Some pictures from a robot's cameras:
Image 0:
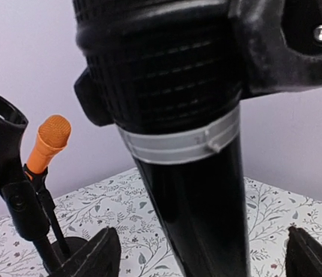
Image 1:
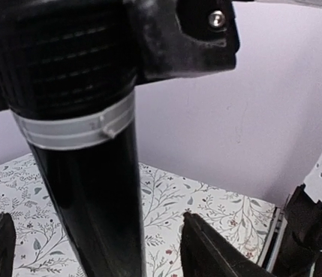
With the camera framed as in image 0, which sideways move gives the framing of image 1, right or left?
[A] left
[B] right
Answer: B
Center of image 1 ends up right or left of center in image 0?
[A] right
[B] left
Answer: A
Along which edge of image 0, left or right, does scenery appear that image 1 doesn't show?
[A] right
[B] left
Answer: B
